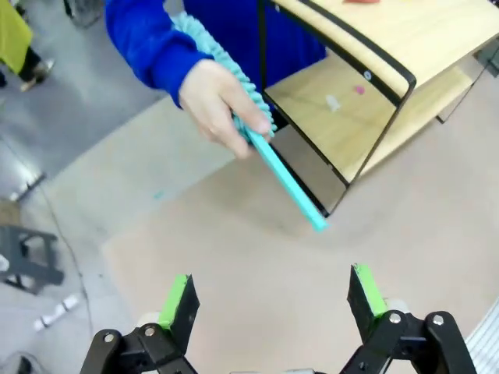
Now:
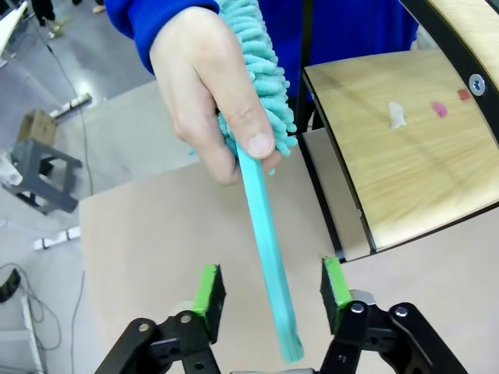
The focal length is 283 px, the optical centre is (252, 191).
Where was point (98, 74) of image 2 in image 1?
[46, 148]
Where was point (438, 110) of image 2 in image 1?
[358, 90]
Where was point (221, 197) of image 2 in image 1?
[223, 202]
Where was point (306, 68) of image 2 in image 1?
[265, 90]
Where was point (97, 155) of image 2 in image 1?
[69, 224]
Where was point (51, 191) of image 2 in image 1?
[36, 269]
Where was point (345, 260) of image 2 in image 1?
[328, 214]
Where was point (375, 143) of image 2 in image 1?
[325, 123]
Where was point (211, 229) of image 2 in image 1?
[225, 227]
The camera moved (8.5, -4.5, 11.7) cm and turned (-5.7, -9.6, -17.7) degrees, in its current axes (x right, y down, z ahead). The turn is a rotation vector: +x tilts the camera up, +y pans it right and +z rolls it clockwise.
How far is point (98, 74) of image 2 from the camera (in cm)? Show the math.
In image 1: (46, 148)
Lens distortion: too large to triangulate
Depth ≈ 179.0 cm
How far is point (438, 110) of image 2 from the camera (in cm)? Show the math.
In image 1: (358, 90)
Lens distortion: too large to triangulate
Depth ≈ 24.9 cm
